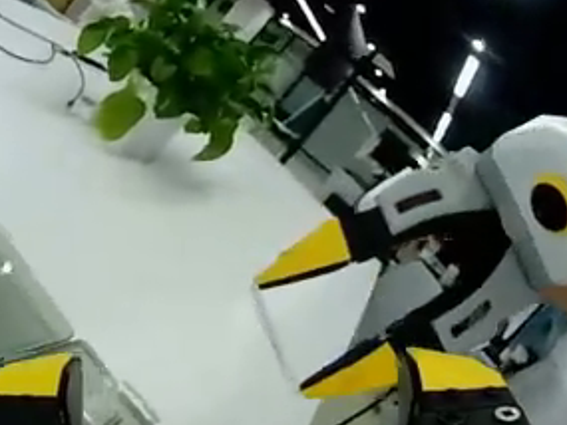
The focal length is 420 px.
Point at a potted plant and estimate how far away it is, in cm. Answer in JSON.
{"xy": [189, 76], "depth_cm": 63.1}
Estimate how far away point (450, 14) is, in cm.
365.7
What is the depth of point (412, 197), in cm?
18.7
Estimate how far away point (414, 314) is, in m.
0.173
